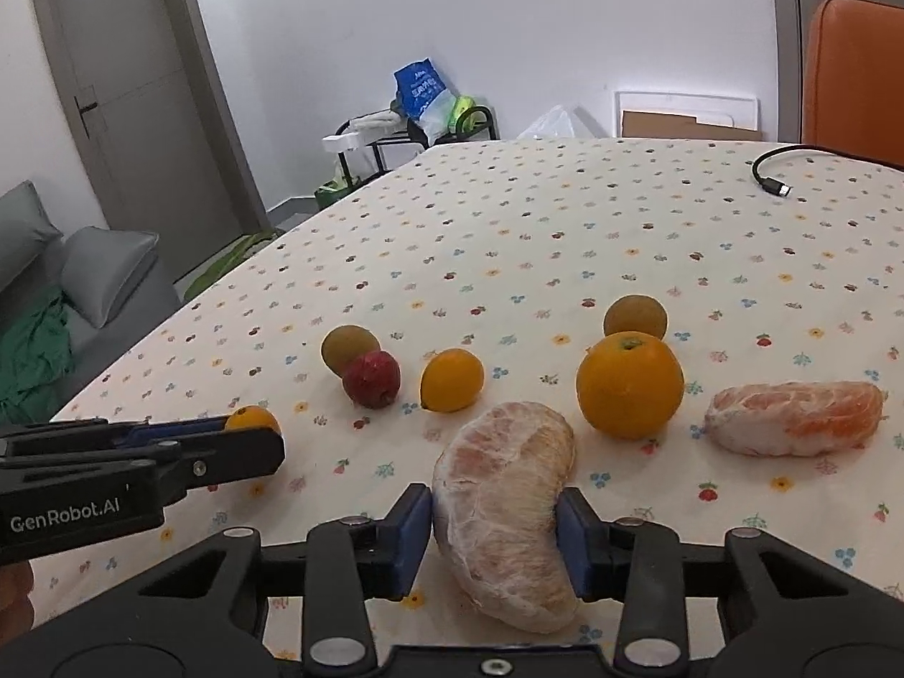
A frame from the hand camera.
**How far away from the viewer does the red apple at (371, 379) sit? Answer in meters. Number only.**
0.222

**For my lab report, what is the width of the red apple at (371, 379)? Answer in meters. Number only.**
0.025

